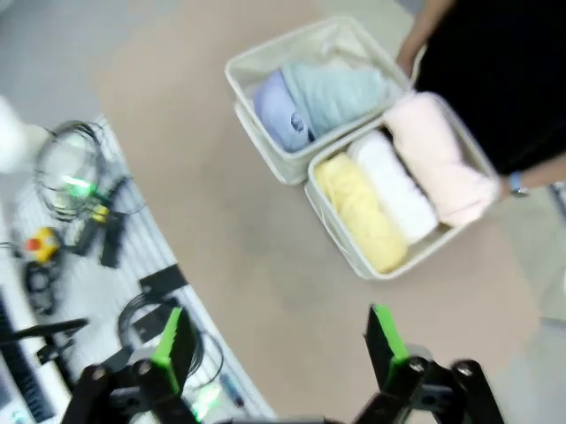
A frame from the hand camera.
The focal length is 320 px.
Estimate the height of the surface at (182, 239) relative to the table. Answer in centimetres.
0.0 centimetres
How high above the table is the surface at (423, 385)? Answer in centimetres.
50.3 centimetres
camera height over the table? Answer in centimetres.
60.3 centimetres
